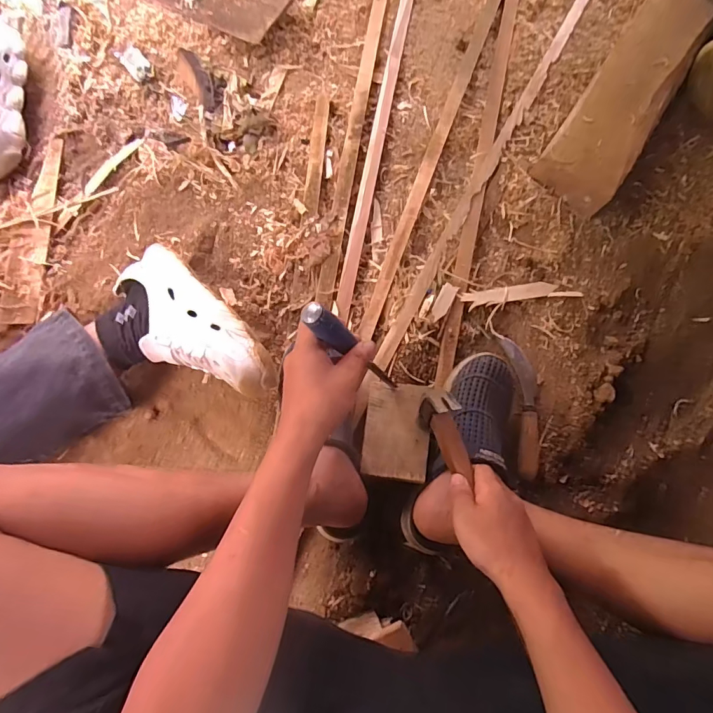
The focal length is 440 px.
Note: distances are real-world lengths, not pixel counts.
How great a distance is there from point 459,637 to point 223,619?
0.39 m

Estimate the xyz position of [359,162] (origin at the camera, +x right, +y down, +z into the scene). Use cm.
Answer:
(0.6, -31.4, 70.8)

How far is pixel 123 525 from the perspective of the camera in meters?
0.35

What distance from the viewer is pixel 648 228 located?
2.241 ft

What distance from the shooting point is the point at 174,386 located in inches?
25.61

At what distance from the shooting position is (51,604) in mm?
280

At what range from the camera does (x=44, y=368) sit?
1.782ft

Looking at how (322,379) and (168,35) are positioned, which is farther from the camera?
(168,35)

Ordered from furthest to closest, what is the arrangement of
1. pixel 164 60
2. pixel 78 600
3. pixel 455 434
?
pixel 164 60 → pixel 455 434 → pixel 78 600

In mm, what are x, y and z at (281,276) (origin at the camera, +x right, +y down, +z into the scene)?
(-112, -120, 659)

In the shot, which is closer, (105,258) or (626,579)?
(626,579)

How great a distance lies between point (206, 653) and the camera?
27.4cm

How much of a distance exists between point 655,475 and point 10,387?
2.793 feet

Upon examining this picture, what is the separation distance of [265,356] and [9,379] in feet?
1.02

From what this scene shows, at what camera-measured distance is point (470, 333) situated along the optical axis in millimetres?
651

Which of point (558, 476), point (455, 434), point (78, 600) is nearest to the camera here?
point (78, 600)

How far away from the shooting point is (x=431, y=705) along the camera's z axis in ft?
1.12

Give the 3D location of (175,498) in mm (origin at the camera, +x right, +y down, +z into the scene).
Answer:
(-163, 127, 393)

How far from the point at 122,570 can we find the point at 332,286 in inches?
17.42

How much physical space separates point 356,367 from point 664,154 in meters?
0.68

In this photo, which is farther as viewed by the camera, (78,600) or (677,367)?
(677,367)

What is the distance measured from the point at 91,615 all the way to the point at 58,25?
1.00 meters

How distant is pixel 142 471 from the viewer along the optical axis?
1.313ft
